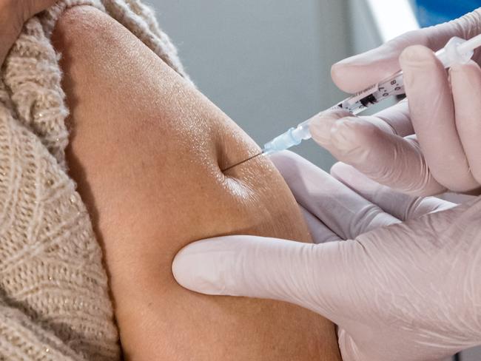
**What depth does the camera see the surface at 471,223 at? I need it in mm. No need to be exact.**
247 millimeters

**From the camera, how far is the syringe needle at pixel 241,162? I need it in mm. No need to be exact.**
281 millimeters

**Which lies at a shorter distance from the camera: the surface at 8,139 or the surface at 240,162?**
the surface at 8,139

**Has the surface at 155,299 got more than 100 millimeters of space between it and the camera? Yes or no?**
yes

